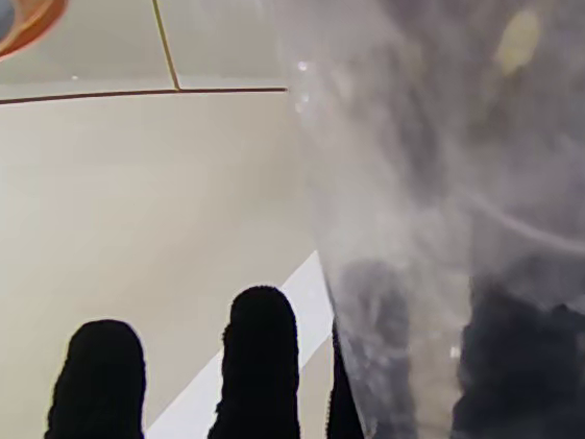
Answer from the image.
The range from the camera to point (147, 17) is 407 mm.
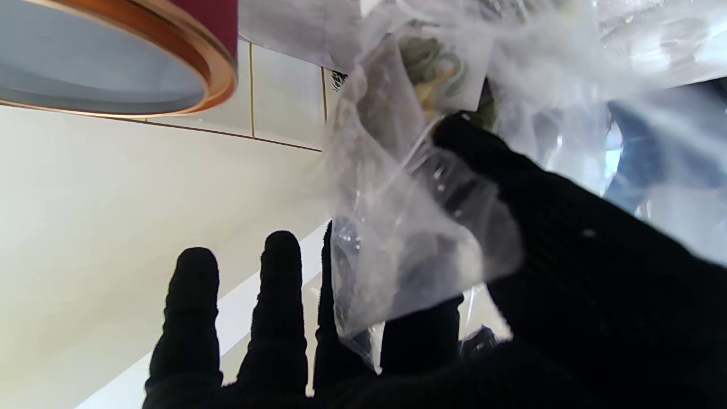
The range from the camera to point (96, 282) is 296 mm.
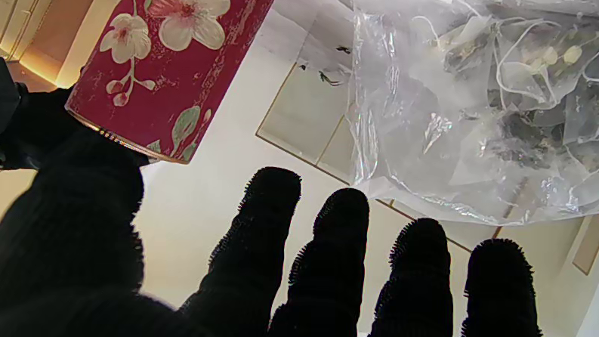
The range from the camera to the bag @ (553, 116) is 215 mm.
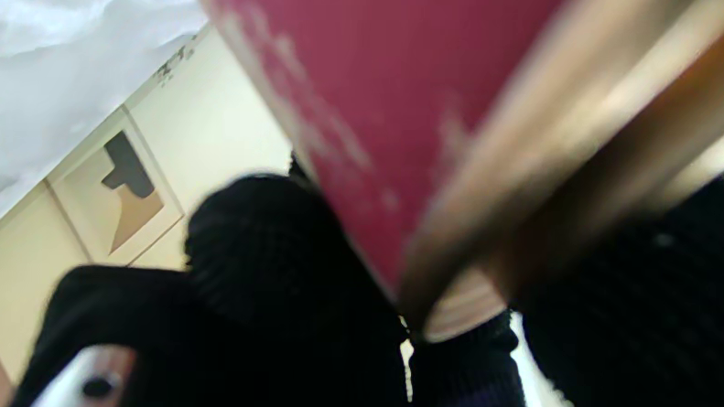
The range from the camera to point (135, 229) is 427 mm.
